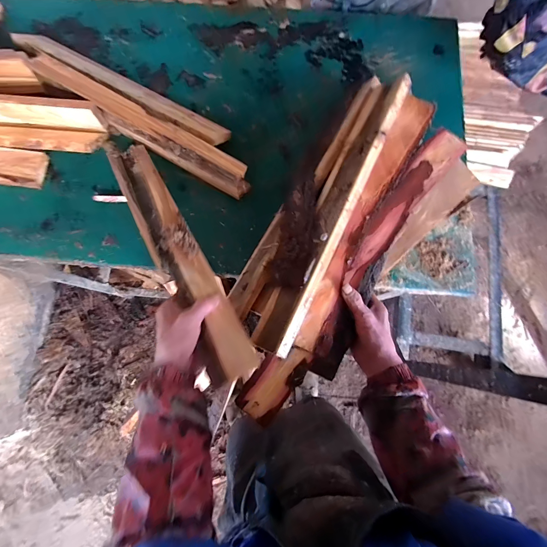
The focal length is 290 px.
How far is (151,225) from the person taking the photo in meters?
0.49

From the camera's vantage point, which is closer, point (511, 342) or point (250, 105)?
point (250, 105)

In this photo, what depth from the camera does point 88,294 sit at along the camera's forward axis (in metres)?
1.34

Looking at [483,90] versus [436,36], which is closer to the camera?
[436,36]

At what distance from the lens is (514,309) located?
1392mm

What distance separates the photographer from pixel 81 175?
59.6 cm

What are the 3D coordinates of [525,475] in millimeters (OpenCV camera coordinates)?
(1102, 886, 1259)

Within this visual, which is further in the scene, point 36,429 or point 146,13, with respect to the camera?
point 36,429

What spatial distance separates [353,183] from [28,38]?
29.90 inches

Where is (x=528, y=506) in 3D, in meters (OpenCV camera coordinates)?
(1.124, 1.027, 1.266)

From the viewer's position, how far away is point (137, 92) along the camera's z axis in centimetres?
59.3

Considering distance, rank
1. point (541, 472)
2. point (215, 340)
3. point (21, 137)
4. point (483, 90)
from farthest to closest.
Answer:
1. point (483, 90)
2. point (541, 472)
3. point (21, 137)
4. point (215, 340)

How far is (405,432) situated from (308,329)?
0.599 ft

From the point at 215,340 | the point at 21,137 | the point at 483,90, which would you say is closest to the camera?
the point at 215,340

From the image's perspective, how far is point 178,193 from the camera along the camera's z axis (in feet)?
1.94

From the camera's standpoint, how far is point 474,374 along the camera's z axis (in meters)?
0.67

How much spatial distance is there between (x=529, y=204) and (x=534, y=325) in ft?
2.25

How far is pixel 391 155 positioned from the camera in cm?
49.3

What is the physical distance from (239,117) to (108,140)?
281 mm

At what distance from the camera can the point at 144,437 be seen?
13.16 inches

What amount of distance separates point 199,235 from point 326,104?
0.37 meters

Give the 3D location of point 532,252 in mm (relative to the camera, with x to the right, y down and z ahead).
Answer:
(1327, -110, 1476)

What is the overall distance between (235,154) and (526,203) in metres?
1.79
